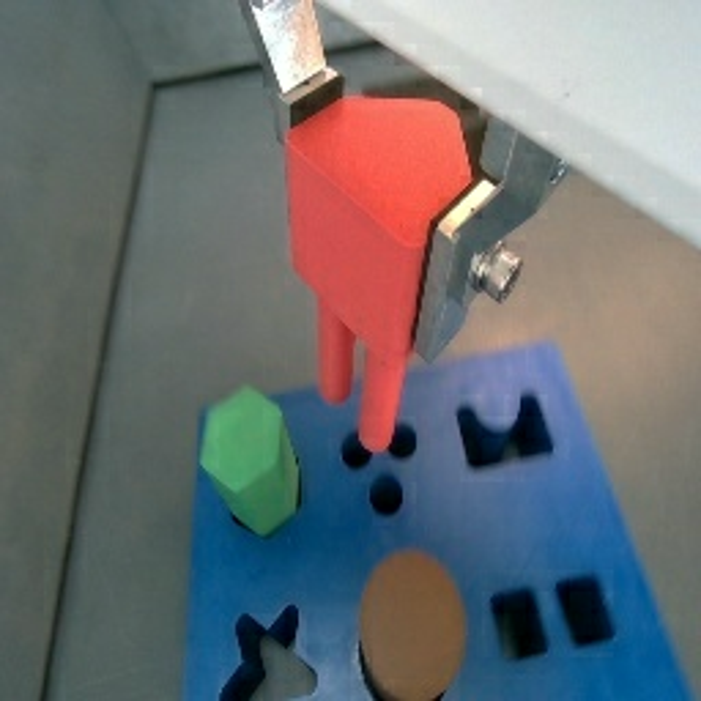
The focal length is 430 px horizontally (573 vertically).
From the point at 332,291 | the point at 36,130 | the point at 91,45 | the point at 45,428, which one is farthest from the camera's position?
the point at 91,45

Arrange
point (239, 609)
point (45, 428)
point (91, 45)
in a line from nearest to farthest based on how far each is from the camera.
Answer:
point (239, 609) < point (45, 428) < point (91, 45)

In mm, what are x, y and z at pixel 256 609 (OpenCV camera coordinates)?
(-44, 98, 219)

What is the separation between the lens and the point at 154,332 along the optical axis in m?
0.367

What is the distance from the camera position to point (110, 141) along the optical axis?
1.449 feet

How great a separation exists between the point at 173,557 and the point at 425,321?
0.756 feet

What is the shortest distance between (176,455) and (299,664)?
142mm

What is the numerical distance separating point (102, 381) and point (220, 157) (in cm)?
22.2

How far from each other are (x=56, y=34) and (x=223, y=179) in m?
0.202

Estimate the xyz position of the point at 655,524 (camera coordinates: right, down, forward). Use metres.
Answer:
(0.198, 0.081, 0.268)

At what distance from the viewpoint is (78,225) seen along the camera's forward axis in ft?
1.244

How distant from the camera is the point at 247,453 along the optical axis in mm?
200

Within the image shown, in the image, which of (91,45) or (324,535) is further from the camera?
(91,45)

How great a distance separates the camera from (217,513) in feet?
0.795

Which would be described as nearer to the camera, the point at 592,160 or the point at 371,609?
the point at 592,160

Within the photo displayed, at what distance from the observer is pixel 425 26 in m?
0.081

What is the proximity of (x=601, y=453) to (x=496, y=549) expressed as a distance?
12.2cm

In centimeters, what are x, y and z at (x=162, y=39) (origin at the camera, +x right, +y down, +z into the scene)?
(-22.1, -29.0, 52.3)

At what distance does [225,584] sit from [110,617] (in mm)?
102

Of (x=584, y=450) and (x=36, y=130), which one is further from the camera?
(x=36, y=130)

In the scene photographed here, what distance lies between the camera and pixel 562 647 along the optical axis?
20.0cm

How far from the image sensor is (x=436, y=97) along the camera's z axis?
44.4 cm

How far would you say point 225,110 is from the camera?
0.503m
